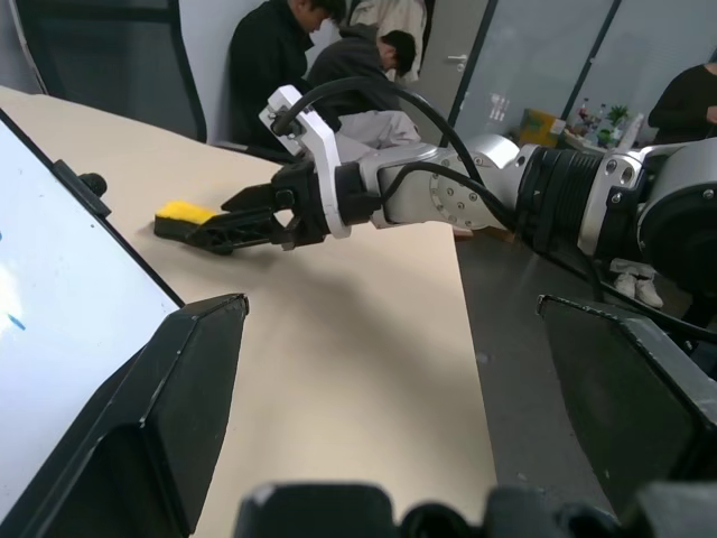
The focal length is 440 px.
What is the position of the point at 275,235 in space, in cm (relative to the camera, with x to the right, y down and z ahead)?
(-7.1, -3.0, 37.6)

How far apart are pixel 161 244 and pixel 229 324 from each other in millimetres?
346

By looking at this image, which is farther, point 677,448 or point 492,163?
point 492,163

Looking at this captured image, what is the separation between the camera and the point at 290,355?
330 mm

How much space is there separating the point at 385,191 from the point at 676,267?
0.20 metres

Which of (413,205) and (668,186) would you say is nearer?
(668,186)

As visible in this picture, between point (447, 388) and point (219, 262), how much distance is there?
227mm

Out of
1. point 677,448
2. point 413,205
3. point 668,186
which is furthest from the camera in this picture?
point 413,205

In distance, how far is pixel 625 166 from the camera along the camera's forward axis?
259mm

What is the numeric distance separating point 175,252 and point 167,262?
20 millimetres

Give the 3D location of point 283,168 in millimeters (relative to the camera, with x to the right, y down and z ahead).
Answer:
(-62, -85, 368)

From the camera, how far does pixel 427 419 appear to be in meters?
0.32

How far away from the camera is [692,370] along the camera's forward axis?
6.6cm

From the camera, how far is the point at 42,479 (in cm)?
5.4

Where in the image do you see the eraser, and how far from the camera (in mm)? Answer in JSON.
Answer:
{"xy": [184, 212], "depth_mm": 411}

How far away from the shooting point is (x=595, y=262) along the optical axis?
293 mm

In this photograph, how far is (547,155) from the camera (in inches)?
11.58

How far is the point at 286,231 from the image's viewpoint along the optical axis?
0.37 metres
